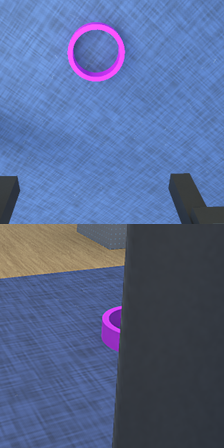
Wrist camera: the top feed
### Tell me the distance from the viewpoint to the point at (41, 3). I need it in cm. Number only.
38.8

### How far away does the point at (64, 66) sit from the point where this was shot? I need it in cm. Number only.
43.5

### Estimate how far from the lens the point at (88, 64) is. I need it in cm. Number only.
43.7

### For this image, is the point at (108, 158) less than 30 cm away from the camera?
Nope.

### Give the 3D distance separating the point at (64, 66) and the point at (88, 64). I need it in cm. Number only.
4.2

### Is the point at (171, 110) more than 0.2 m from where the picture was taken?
Yep.

